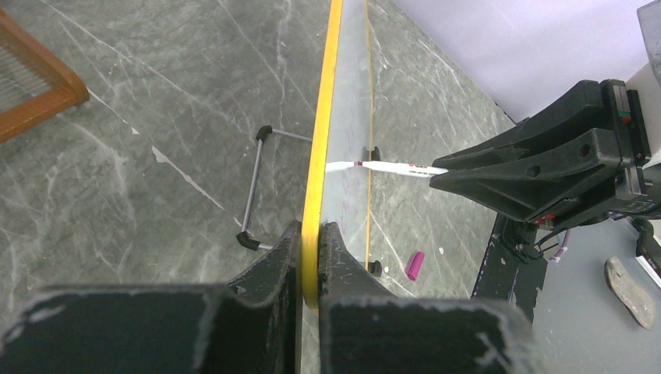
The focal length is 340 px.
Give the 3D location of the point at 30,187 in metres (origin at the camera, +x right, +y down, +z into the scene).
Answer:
(-0.261, -0.002, 0.289)

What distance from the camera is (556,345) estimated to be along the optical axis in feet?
1.692

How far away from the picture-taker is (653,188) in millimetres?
206

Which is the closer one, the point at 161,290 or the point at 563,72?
the point at 161,290

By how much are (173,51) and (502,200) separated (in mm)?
399

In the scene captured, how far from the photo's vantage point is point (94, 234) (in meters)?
0.297

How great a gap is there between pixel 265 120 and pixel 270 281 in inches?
14.63

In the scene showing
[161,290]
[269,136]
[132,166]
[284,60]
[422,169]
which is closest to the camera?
[161,290]

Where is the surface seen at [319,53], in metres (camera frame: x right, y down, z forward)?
(-0.015, -0.216, 0.533)

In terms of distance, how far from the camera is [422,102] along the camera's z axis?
1.996 ft

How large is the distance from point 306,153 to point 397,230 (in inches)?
6.37

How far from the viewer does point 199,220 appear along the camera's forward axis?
0.343 metres

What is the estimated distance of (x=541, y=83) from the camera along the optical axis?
0.724 meters

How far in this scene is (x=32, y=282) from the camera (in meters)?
0.266

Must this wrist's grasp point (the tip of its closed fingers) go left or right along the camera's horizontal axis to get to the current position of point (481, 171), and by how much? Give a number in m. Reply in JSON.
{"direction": "right", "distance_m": 0.119}

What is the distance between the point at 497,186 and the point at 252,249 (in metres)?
0.239

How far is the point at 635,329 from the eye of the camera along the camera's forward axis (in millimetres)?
636

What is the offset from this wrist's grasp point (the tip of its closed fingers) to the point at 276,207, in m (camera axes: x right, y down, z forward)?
(-0.055, 0.004, 0.239)

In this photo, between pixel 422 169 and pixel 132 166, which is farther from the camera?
pixel 132 166

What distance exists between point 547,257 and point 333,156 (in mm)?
597

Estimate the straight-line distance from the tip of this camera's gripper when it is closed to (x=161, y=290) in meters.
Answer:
0.116

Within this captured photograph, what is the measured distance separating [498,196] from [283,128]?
27.6cm

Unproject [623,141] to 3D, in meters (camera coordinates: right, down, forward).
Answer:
(0.165, -0.027, 0.187)

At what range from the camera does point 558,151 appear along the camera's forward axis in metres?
0.209

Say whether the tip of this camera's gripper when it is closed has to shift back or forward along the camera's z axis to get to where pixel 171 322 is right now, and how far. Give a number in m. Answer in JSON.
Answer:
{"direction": "back", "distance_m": 0.117}

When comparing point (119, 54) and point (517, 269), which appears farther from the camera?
point (517, 269)

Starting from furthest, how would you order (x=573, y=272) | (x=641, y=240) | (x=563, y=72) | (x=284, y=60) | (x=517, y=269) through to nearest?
(x=641, y=240), (x=563, y=72), (x=573, y=272), (x=517, y=269), (x=284, y=60)
